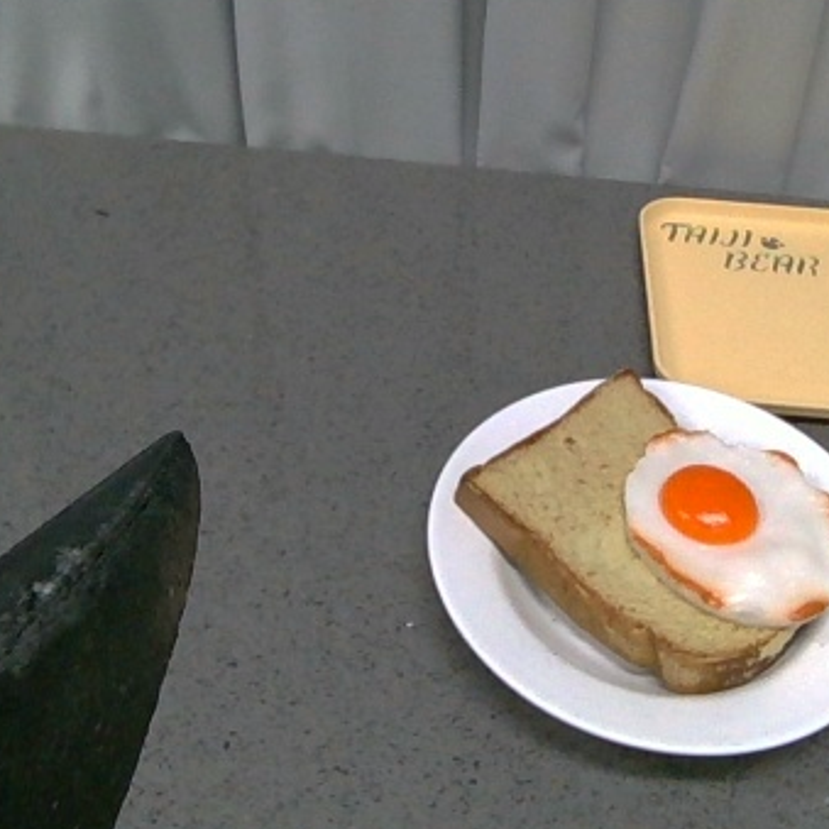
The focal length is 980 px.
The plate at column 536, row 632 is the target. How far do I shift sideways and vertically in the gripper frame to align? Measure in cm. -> 0.1 to the right, 25.1 down
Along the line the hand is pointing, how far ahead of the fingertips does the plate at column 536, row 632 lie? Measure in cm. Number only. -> 19.5
